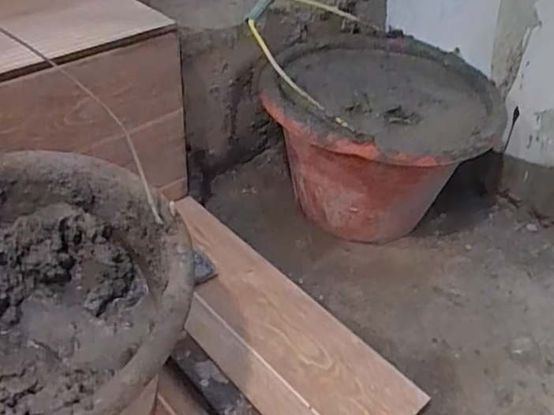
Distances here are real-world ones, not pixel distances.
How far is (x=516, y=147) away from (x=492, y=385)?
1.097 feet

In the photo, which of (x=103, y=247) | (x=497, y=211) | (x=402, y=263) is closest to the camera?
(x=103, y=247)

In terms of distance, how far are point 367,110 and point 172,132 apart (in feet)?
0.774

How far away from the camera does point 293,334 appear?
0.594m

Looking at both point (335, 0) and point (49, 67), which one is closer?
point (49, 67)

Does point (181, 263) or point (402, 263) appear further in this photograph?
point (402, 263)

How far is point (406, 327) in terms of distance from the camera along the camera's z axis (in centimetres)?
65.8

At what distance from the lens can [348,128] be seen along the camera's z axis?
60.9cm

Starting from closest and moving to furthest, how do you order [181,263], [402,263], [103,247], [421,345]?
1. [181,263]
2. [103,247]
3. [421,345]
4. [402,263]

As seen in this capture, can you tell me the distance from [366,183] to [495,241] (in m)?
0.241

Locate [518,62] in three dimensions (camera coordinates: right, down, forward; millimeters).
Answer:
(306, -183, 708)

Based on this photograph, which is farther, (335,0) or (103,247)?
(335,0)

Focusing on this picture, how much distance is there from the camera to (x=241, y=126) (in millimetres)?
811

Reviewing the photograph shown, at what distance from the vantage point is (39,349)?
44.4cm

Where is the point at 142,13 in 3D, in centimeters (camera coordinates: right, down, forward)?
(-14.8, -21.3, 61.3)

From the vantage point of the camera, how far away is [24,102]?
1.722 ft

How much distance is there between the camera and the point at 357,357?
583 millimetres

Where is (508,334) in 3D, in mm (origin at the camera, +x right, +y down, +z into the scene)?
(271, 149, 653)

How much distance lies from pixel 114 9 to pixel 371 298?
0.454 meters

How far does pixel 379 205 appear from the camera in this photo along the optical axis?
2.260 feet

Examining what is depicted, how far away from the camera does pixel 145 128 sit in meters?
0.658

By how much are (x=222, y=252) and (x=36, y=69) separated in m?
0.297

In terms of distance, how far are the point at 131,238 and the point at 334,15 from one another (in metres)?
0.504
